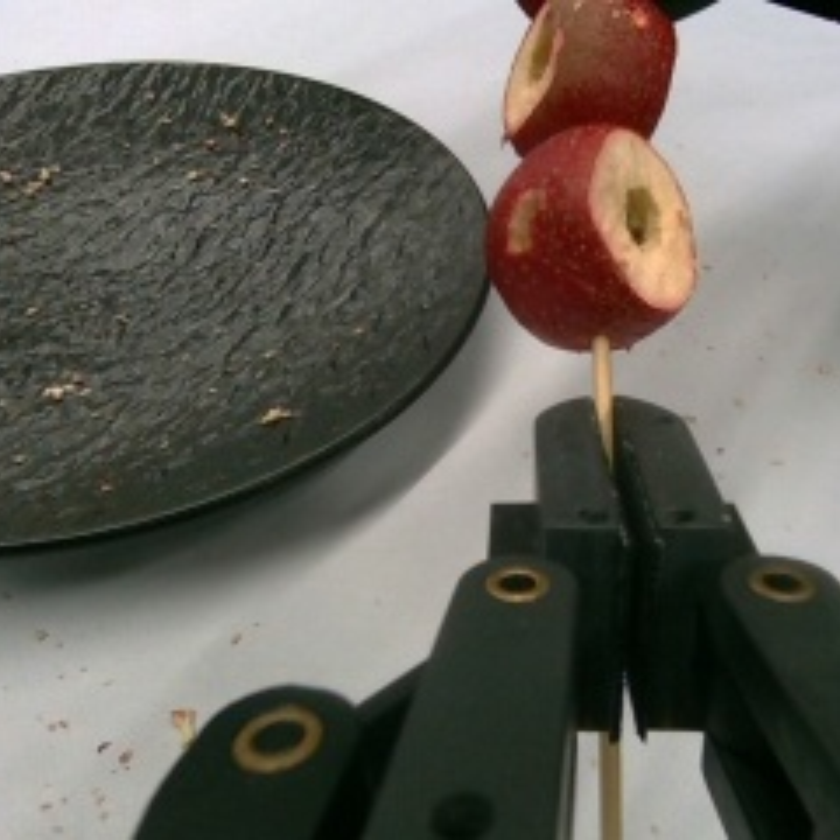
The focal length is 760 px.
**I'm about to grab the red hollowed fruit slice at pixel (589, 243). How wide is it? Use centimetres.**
About 2.4cm.

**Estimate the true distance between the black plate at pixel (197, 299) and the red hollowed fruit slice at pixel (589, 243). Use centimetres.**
About 16.0cm.

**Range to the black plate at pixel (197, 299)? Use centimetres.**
About 20.9cm.

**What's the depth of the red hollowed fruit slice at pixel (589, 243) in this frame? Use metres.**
About 0.083m.

